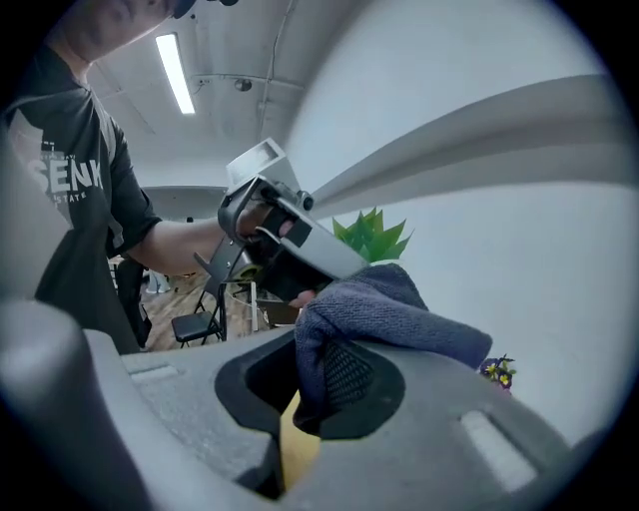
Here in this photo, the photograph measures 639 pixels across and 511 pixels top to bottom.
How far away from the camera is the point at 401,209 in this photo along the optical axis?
55.7 centimetres

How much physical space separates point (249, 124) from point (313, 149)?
7.451ft

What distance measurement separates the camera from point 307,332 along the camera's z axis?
8.5 centimetres

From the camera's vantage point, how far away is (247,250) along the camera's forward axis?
0.461ft

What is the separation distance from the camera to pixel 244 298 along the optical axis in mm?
2661

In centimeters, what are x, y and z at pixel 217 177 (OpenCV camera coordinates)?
(-189.2, -144.9, 240.6)

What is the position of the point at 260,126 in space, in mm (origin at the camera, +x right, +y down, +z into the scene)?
(-967, -2194, 2067)

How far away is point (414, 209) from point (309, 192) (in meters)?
0.77

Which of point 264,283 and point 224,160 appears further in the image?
point 224,160

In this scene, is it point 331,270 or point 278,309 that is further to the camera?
point 278,309

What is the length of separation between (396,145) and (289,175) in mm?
479

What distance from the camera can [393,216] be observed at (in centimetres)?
59.5

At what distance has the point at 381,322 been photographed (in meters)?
0.07

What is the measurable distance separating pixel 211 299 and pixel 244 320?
3.441 feet

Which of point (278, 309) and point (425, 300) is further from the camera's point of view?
point (278, 309)

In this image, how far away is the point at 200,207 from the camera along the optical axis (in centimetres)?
361.3

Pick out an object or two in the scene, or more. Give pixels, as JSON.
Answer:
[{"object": "blue cloth", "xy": [388, 310]}]

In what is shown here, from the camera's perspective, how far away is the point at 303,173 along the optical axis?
1220mm
